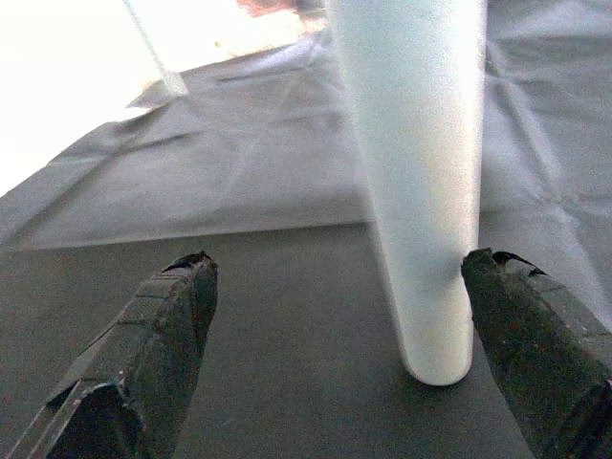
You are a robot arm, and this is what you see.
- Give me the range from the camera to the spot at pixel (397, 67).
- Maybe 8.7 cm.
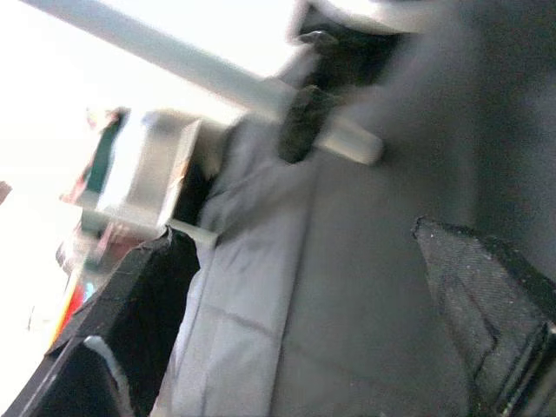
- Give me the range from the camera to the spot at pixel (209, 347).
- Maybe 55.4 cm.
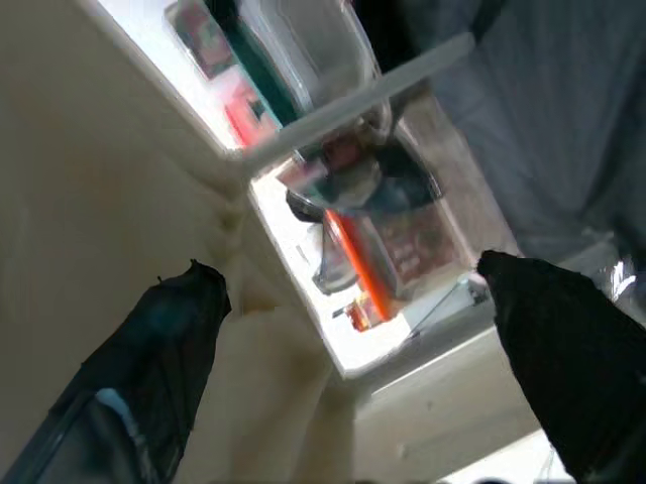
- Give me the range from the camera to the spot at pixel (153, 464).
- Maybe 6.7 cm.
